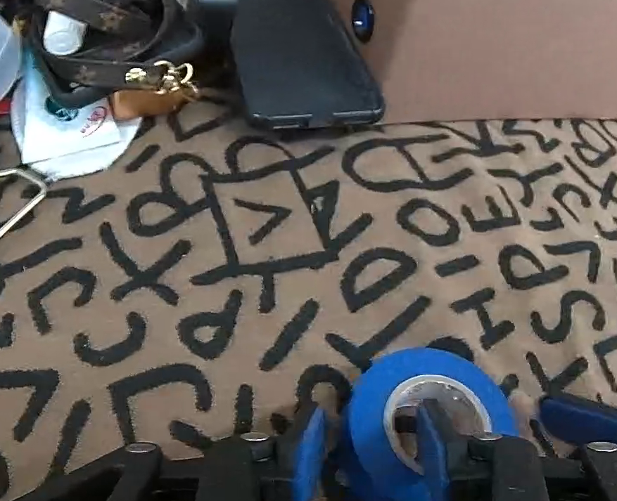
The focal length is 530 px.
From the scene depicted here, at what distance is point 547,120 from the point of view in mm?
305

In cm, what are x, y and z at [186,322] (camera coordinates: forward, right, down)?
(17.9, -4.3, 2.4)

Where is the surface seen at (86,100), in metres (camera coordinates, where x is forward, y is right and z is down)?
(0.201, -0.094, -0.063)

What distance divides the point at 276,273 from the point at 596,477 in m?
0.142

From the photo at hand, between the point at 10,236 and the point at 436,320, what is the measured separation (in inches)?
6.84

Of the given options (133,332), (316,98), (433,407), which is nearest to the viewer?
(433,407)

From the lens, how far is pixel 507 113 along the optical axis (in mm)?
288

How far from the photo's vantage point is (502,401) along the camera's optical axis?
0.152 metres

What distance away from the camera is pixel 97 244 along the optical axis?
19.3 centimetres

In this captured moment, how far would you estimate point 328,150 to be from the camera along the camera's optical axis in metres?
0.247

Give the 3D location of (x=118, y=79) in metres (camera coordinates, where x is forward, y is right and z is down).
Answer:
(0.199, -0.079, -0.071)

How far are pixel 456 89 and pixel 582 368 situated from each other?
154 millimetres

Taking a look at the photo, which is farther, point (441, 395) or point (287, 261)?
point (287, 261)

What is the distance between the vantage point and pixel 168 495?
87 mm

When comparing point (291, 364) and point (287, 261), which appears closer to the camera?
point (291, 364)

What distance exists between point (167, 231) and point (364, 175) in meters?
0.094

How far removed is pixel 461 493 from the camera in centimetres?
9.2

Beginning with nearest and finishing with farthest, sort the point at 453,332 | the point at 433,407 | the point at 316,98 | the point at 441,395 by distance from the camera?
the point at 433,407
the point at 441,395
the point at 453,332
the point at 316,98

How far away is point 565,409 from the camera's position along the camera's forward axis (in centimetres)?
15.8

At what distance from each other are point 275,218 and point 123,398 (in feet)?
0.308

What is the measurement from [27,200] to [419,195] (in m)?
0.175

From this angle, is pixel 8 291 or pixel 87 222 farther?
pixel 87 222

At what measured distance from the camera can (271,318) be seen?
0.611ft
